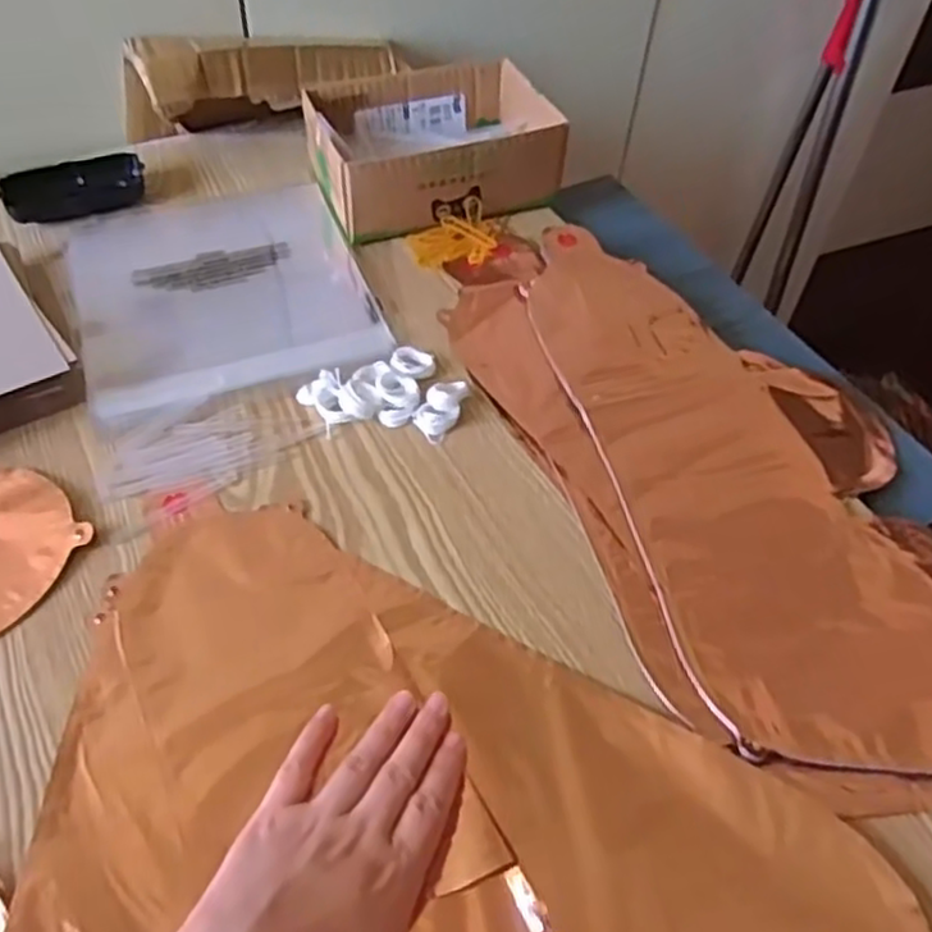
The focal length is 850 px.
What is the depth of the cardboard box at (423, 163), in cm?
68.9
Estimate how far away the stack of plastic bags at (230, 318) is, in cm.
62.7
